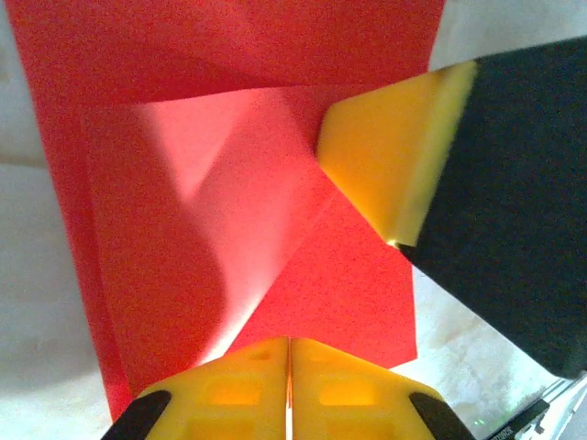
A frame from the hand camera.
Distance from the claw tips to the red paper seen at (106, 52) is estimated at 8 centimetres.
